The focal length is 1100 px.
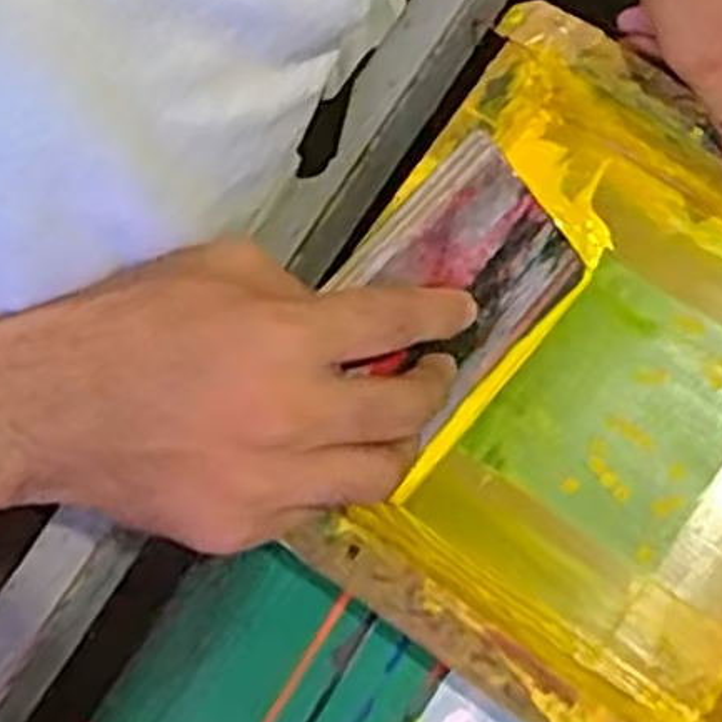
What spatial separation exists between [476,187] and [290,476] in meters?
0.118

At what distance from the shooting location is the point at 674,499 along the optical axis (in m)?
0.457

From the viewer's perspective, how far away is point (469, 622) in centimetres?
42.1

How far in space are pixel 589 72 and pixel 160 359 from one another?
21.5 centimetres

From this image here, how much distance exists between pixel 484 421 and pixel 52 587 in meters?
0.194

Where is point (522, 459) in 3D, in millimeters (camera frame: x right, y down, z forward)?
(69, 40, 467)

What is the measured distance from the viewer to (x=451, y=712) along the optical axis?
0.461m

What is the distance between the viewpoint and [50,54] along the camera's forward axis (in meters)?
0.278

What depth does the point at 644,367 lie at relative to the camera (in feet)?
1.515

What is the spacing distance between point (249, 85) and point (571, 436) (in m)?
0.201

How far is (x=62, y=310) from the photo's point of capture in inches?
14.11

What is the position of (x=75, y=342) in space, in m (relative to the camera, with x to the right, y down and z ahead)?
(-0.087, -0.007, 0.355)

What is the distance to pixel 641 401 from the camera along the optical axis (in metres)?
0.461

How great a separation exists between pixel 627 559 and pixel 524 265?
0.130m

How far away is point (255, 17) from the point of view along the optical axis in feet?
1.156

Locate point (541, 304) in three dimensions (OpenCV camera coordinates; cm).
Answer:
(7.5, -2.4, 45.0)

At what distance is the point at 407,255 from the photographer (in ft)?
1.254
